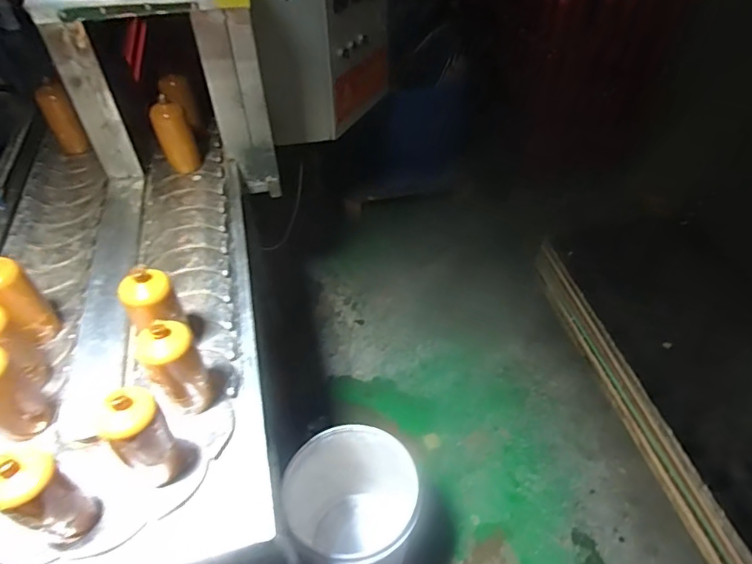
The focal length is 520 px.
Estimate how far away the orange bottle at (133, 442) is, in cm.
75.8
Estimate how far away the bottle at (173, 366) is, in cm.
84.6
